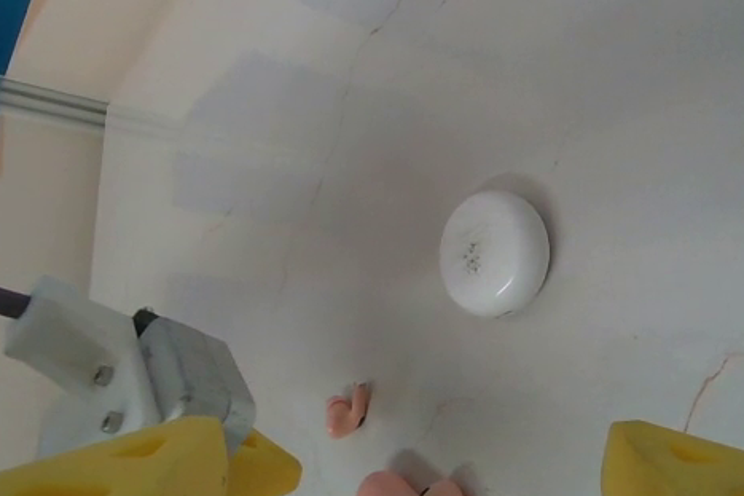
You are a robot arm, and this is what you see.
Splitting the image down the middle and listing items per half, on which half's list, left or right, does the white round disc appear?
right
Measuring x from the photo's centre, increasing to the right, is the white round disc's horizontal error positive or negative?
positive
